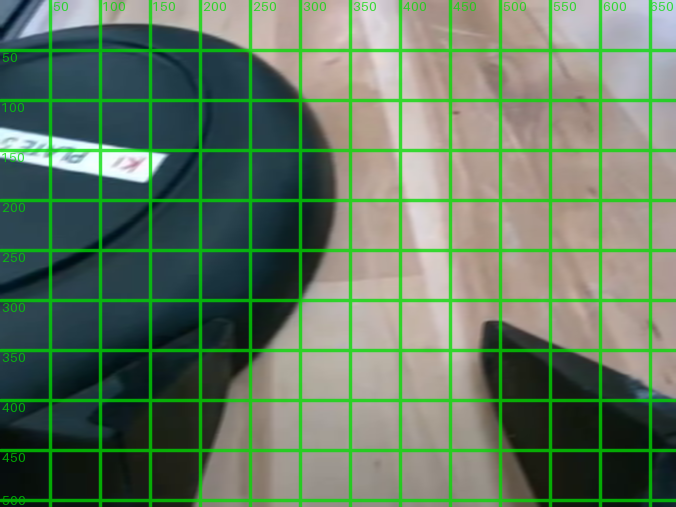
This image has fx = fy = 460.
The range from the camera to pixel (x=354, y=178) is 158mm.
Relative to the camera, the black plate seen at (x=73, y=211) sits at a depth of 111mm.
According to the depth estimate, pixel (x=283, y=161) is 131mm from the camera.
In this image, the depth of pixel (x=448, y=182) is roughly 155mm.
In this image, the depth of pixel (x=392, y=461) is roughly 103mm.
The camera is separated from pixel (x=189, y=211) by 113mm.
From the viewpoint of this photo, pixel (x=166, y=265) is 104mm away.
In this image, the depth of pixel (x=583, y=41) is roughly 205mm.
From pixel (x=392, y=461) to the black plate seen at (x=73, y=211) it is 98mm.
